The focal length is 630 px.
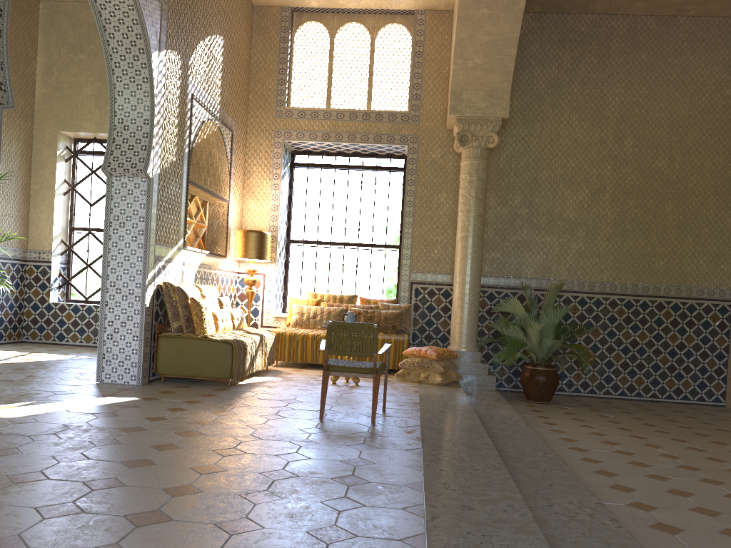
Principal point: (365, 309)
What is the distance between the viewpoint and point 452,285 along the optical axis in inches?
553

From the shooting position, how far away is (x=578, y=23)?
542 inches

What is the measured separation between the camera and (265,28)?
14304 millimetres

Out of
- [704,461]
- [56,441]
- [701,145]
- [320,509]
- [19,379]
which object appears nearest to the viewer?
[320,509]

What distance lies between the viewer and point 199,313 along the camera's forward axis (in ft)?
32.6

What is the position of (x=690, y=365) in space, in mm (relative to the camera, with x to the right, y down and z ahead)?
(7033, 1220, 13671)

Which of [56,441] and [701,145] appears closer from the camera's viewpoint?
[56,441]

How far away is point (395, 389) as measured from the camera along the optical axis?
10722 millimetres

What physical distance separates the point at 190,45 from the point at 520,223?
299 inches

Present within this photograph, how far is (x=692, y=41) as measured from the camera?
44.6ft

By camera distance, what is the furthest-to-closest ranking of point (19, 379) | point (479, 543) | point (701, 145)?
point (701, 145)
point (19, 379)
point (479, 543)

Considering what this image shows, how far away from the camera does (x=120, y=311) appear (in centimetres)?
947

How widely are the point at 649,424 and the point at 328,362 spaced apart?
6.19m

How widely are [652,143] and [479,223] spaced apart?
4.29 metres

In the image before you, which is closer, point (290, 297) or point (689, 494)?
point (689, 494)

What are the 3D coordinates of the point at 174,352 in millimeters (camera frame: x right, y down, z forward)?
(-2958, 664, 9791)

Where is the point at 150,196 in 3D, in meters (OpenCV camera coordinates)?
(-3.20, -1.67, 9.39)

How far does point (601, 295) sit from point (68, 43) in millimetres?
13411

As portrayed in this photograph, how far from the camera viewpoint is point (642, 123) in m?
13.7

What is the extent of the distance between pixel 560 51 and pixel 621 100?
5.58 ft

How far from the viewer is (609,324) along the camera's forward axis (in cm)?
1379

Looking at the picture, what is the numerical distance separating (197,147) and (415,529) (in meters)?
8.95

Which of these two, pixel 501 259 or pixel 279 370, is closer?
pixel 279 370
